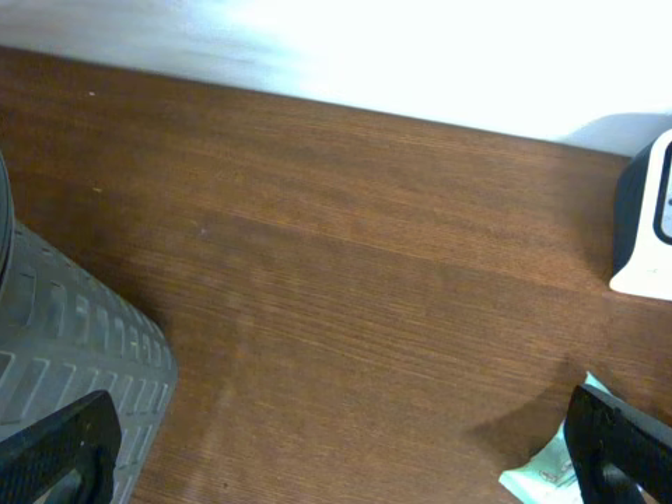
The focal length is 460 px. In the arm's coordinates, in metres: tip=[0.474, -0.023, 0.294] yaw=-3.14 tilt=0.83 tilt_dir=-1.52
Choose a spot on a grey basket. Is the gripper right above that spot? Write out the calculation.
Grey basket: pixel (23, 335)
Going straight down, the gripper lands at: (363, 426)
Gap right in the image ≈ -0.134 m
Gap up in the image ≈ 0.030 m
Image right, in the arm's axes = (cos(yaw), sin(yaw)) = (cos(-3.14), sin(-3.14)) = (-1.000, -0.002)
Image up, in the arm's axes = (-sin(yaw), cos(yaw)) = (0.002, -1.000)
Move = gap right · image right + gap up · image up = -0.134 · (-1.000, -0.002) + 0.030 · (0.002, -1.000) = (0.134, -0.030) m
Goal = tip + move = (0.474, -0.023) + (0.134, -0.030) = (0.608, -0.053) m
Length of the move = √(0.134² + (-0.030)²) = 0.137 m
Lined up (within 0.02 m)? 0.137 ≥ 0.02, so no
